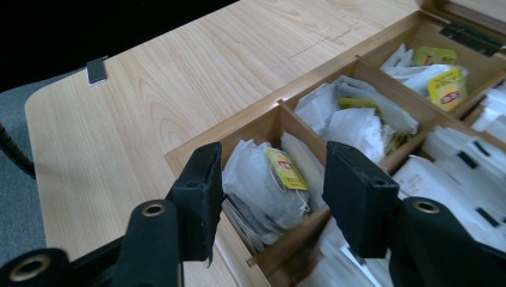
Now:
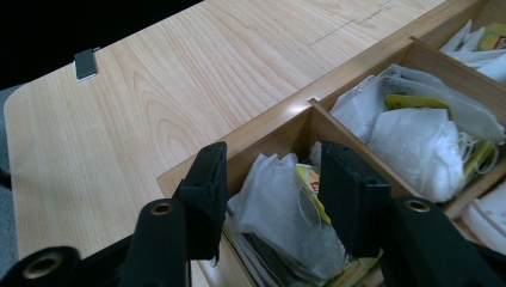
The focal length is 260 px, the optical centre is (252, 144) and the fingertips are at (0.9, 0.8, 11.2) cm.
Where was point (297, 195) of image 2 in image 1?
[268, 170]
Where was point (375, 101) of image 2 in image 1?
[330, 102]
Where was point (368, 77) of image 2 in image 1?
[322, 84]
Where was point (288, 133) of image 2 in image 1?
[262, 125]
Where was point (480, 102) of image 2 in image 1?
[397, 103]
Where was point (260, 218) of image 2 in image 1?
[238, 182]
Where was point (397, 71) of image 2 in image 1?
[345, 80]
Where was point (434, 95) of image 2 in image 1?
[369, 98]
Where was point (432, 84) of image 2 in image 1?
[368, 90]
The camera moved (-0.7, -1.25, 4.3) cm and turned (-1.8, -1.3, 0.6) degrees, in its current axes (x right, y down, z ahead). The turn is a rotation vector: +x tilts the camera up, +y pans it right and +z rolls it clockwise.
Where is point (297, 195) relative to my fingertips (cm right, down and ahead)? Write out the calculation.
Match in image 1: (268, 170)
Lens distortion: small
Without the rotation = (268, 170) rotated by (1.8, 1.3, -0.6) degrees = (274, 162)
Parallax in y = 162 - 195 = -33 px
Pixels from centre = 162 - 144 = 18 px
Depth = (focal length * move down - pixels from centre * move ahead) / parallax = (260 * (-1.25) - 18 * 4.3) / (-33) = (-325 - 77.4) / (-33) = -402.4 / (-33) = 12.2 cm
Right of the camera = (x - centre x) * depth / focal length = (297 - 252) * 12.2 / 260 = 2.1 cm
Down from the camera = (y - centre y) * depth / focal length = (195 - 144) * 12.2 / 260 = 2.4 cm
From the fingertips = (right, down, depth) - fingertips = (2.1, 2.4, 12.2) - (0.9, 0.8, 11.2) = (1.2, 1.6, 1.0) cm
If I closed now, would that point be between the fingertips? no
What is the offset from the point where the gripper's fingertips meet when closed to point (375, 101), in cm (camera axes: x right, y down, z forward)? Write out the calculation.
Match in image 1: (330, 102)
Lens distortion: small
Without the rotation = (330, 102) rotated by (1.8, 1.3, -0.6) degrees = (336, 92)
Parallax in x = 336 - 375 = -39 px
Pixels from centre = 336 - 252 = 84 px
Depth = (focal length * move right - pixels from centre * move ahead) / parallax = (260 * (-0.7) - 84 * 4.3) / (-39) = (-182 - 361.2) / (-39) = -543.2 / (-39) = 13.9 cm
Right of the camera = (x - centre x) * depth / focal length = (375 - 252) * 13.9 / 260 = 6.6 cm
Down from the camera = (y - centre y) * depth / focal length = (101 - 144) * 13.9 / 260 = -2.3 cm
From the fingertips = (right, down, depth) - fingertips = (6.6, -2.3, 13.9) - (0.9, 0.8, 11.2) = (5.7, -3.1, 2.7) cm
If I closed now, would that point be between the fingertips? no
